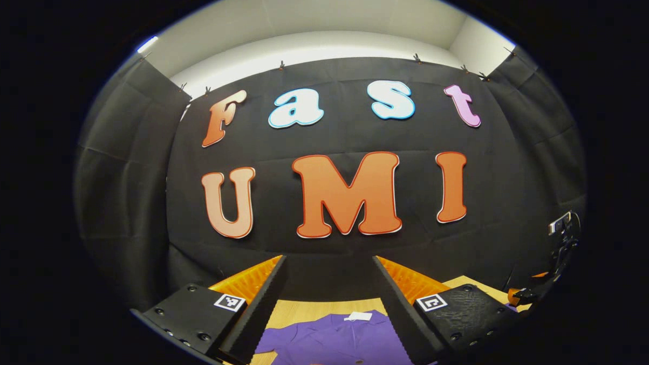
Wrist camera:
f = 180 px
<question>Tell me if the spot at pixel (x=464, y=132) is nearer to the camera than 10 in. Write 1 for yes and 0 for no.</question>
<answer>0</answer>
<question>Distance of the spot at pixel (x=367, y=213) from the lens? Round it. Tell me briefly.</question>
<answer>Around 24 in.</answer>
<question>At what distance from the camera does the spot at pixel (x=384, y=98) appear? Round it. Tell me briefly.</question>
<answer>Roughly 27 in from the viewpoint.</answer>
<question>I want to know how far the spot at pixel (x=254, y=278) is from the camera. Round it. Tell me briefly.</question>
<answer>Maybe 4 in.</answer>
<question>Camera-to-spot at pixel (x=281, y=67) range? Round it. Tell me briefly.</question>
<answer>Close to 33 in.</answer>
<question>Work out how far the spot at pixel (x=207, y=118) is from the camera's viewpoint. Round it. Answer in a sentence.</question>
<answer>Its depth is about 34 in.</answer>
